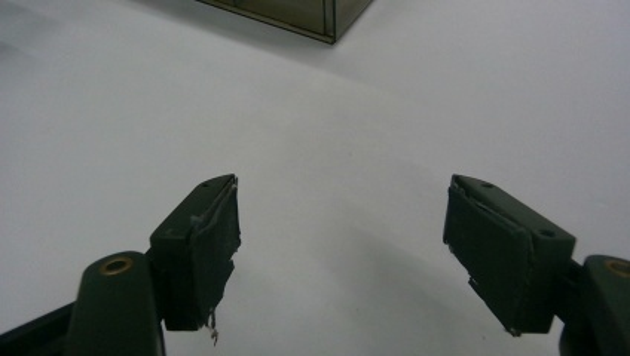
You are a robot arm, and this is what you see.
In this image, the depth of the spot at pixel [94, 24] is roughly twenty-three centimetres.
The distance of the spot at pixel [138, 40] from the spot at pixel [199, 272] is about twenty-one centimetres.
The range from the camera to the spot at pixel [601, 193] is fourteen centimetres.
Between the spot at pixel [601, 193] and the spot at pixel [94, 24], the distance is thirty-two centimetres.
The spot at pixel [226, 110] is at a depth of eighteen centimetres.
